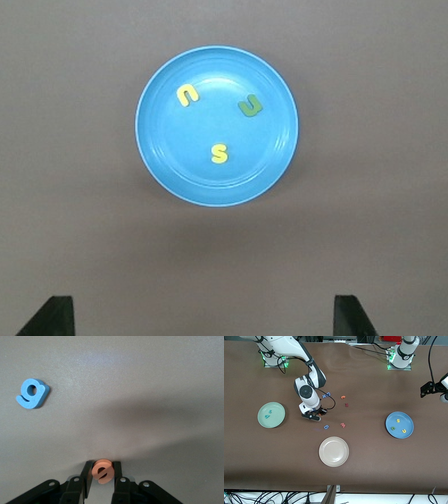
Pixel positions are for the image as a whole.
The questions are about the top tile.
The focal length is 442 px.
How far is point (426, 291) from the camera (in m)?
0.60
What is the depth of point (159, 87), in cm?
53.4
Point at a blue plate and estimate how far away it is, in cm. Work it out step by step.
Pixel: (164, 145)
Edges: (136, 126), (298, 126)
Apparent span = 298 - 136 = 162 px
Physical span: about 19.7 cm
Distance = focal length * physical span / apparent span = 442 * 19.7 / 162 = 53.7 cm
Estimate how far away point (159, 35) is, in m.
0.54
